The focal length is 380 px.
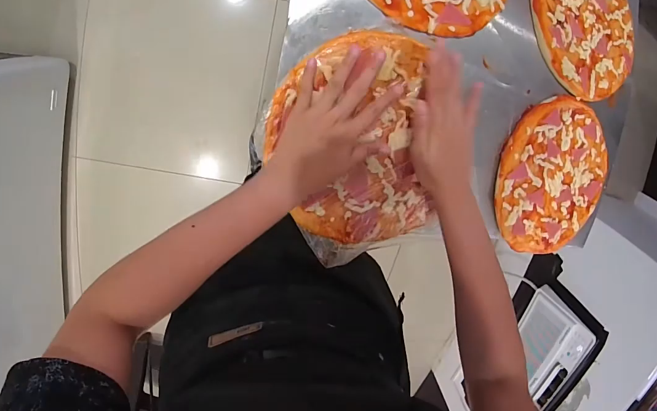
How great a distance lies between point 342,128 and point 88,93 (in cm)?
106.3

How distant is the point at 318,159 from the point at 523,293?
4.060 feet

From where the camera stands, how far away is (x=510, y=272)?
1.389 m

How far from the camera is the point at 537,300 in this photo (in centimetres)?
111.1

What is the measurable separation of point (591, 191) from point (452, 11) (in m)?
0.389

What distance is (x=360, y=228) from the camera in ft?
1.525

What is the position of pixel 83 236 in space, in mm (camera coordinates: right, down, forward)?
(-920, 133, 1215)

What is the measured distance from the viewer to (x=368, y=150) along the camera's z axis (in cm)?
39.8

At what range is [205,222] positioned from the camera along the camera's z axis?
0.322 m

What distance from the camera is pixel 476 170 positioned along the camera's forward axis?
1.551 ft

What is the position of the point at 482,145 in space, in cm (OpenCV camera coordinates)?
(20.8, -7.5, 46.7)

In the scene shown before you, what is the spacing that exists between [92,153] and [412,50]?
1.152m

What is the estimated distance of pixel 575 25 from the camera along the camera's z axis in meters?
0.415

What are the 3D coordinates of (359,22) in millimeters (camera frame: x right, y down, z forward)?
(41, -198, 380)

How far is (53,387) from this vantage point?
163mm

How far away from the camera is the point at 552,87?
1.498ft
